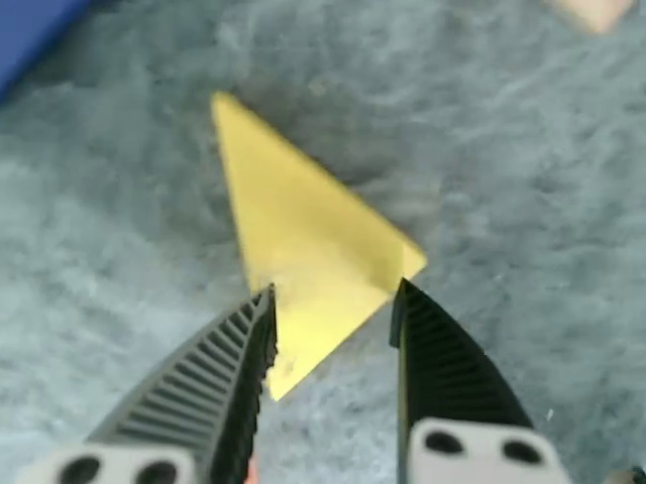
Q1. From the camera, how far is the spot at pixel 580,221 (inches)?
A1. 5.4

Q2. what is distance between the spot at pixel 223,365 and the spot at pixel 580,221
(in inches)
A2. 4.4

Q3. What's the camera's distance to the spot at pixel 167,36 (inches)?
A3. 4.2

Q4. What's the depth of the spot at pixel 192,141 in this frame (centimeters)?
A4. 11.8

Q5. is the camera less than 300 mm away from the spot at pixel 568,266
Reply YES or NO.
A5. YES

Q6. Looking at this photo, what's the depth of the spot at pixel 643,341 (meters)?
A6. 0.161

